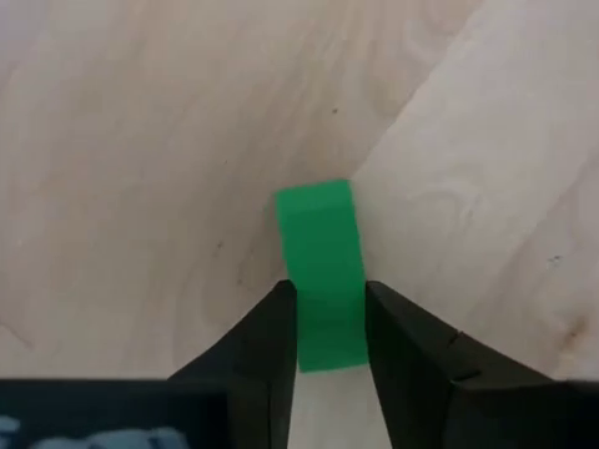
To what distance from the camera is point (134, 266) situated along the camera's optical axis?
11.5 cm

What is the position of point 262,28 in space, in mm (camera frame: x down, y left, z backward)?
(-53, 10, -109)

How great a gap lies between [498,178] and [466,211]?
0.039 ft

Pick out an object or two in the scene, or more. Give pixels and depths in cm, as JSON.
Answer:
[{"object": "pale wooden table", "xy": [112, 149], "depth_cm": 11.3}, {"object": "small green rectangular eraser", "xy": [322, 275], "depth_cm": 10.2}]

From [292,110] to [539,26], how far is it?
0.220 feet

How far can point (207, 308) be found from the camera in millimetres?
115

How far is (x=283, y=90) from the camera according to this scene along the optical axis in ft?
0.36

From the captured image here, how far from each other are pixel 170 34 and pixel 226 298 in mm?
75

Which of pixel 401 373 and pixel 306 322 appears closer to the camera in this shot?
pixel 401 373

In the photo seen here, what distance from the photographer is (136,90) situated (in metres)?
0.11

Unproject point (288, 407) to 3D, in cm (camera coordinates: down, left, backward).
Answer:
(3.8, 0.2, -8.4)

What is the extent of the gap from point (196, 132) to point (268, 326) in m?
0.06

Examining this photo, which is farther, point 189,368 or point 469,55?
point 469,55

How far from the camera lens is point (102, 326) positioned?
0.12 metres

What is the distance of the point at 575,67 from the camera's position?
0.345 feet

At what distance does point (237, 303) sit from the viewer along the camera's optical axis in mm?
114

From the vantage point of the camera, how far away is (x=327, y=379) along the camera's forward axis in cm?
11.4
